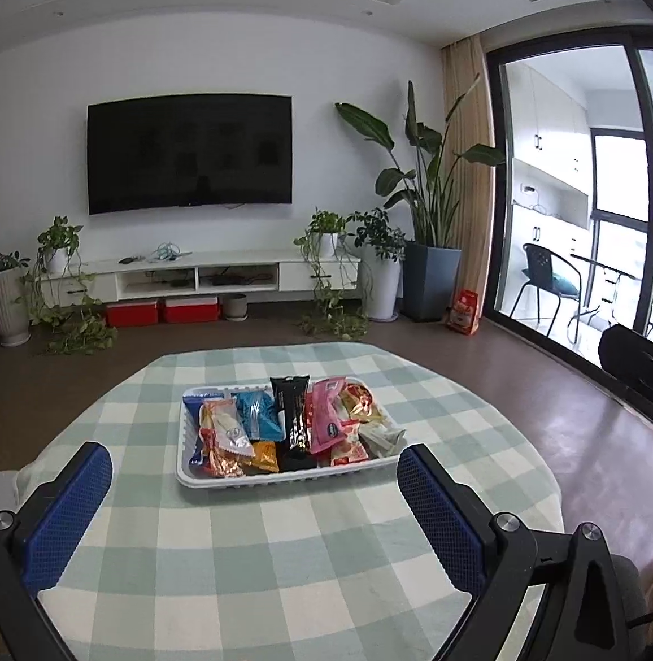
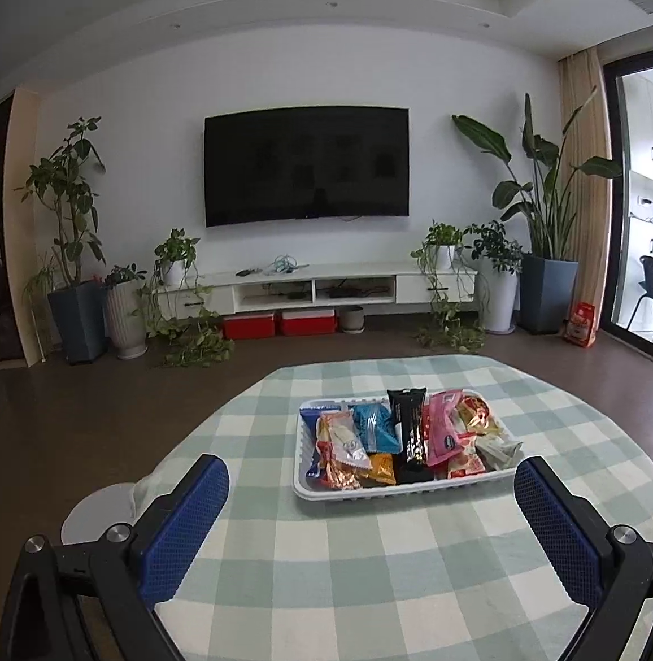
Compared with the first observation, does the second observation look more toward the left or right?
left

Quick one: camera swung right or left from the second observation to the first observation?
right

